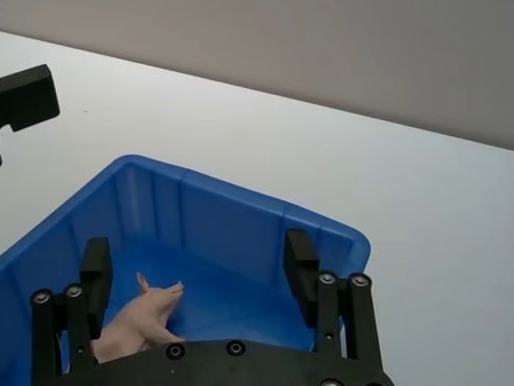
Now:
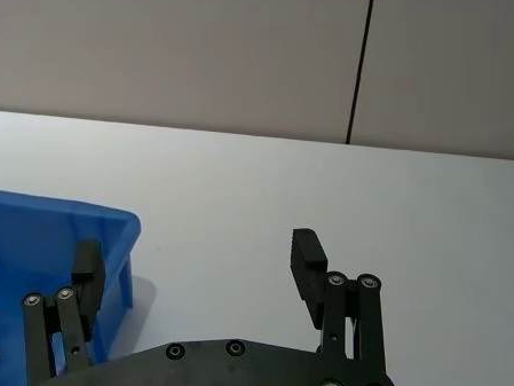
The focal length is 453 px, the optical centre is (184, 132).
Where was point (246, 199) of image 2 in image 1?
[471, 224]
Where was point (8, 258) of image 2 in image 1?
[195, 244]
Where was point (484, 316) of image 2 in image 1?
out of view
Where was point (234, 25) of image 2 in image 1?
[481, 2]
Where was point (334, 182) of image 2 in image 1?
out of view
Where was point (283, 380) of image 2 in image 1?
on the gripper
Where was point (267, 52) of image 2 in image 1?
out of view
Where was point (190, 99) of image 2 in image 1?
[397, 86]
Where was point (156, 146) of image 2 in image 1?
[349, 136]
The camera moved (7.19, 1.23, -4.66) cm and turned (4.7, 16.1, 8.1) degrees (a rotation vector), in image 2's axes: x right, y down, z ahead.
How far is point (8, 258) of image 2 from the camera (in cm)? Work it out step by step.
Same point in image 1: (195, 244)
Lens distortion: small
Without the rotation = (195, 244) rotated by (-4.7, -16.1, -8.1) degrees = (84, 295)
Parallax in x = 84 - 8 = 76 px
Pixels from centre = 84 - 184 = -100 px
Depth = (focal length · move right - pixels from centre · move ahead) / parallax = (453 · 7.19 - (-100) · (-4.66)) / 76 = (3257.07 - 466) / 76 = 2791.07 / 76 = 36.7 cm
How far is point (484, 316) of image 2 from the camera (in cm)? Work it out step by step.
Same point in image 1: out of view, so can't triangulate
Depth by eye ≈ 32.3 cm
